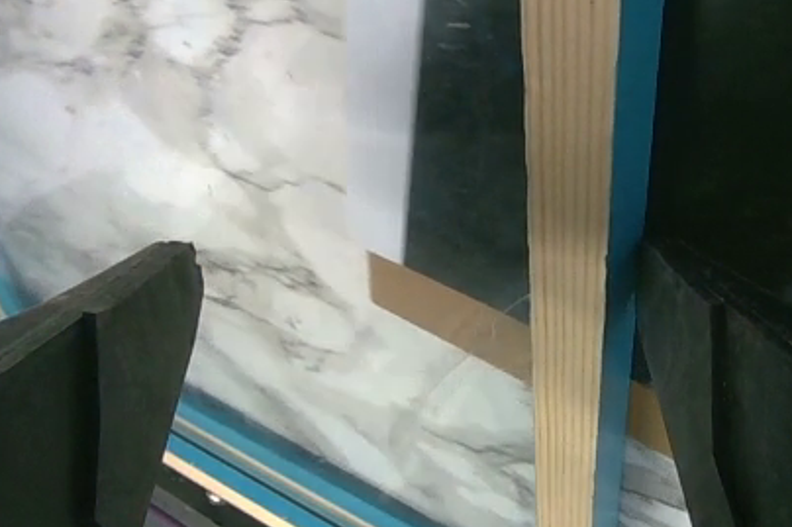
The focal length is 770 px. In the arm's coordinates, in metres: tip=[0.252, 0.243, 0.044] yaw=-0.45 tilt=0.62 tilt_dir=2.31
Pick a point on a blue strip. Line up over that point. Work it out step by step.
Blue strip: at (634, 36)
Going straight down, the gripper lands at: (481, 188)
Error right in the image ≈ 0.031 m
Error up in the image ≈ 0.049 m
Image right, in the arm's axes = (cos(yaw), sin(yaw)) = (cos(-0.45), sin(-0.45)) = (0.900, -0.435)
Image up, in the arm's axes = (-sin(yaw), cos(yaw)) = (0.435, 0.900)
Move = error right × image right + error up × image up = 0.031 × (0.900, -0.435) + 0.049 × (0.435, 0.900) = (0.049, 0.031) m
Goal = tip + move = (0.252, 0.243) + (0.049, 0.031) = (0.301, 0.274) m
Length of the move = √(0.049² + 0.031²) = 0.058 m
Lined up to begin with (within 0.02 m)? 0.058 ≥ 0.02, so no
